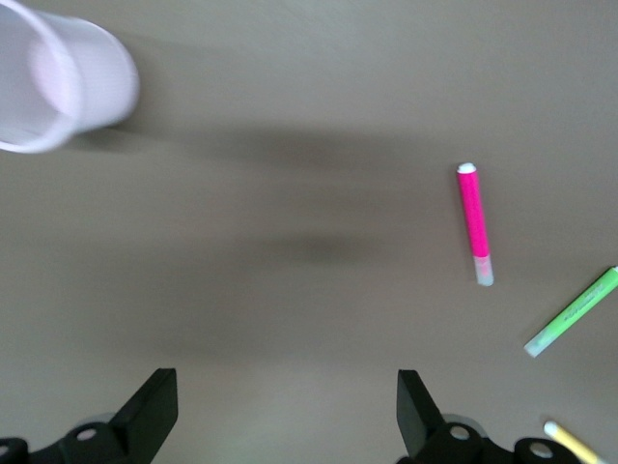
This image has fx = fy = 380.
Suppose the robot is aiming for the lime green marker seen at x=580, y=308 but is positioned above the pink marker seen at x=466, y=171 by mistake. To fix this, should it move left or right? -> right
In an unmirrored copy of the camera image, which side of the lime green marker seen at x=580, y=308 would the pink marker seen at x=466, y=171 appear on: left or right? -> left
